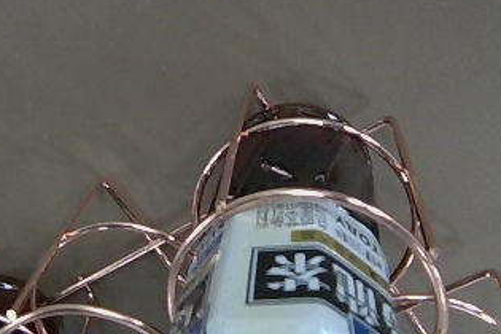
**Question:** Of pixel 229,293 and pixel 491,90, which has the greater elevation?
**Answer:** pixel 229,293

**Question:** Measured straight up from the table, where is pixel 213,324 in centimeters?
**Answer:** 17.1 centimeters

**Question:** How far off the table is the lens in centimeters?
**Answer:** 31.9 centimeters

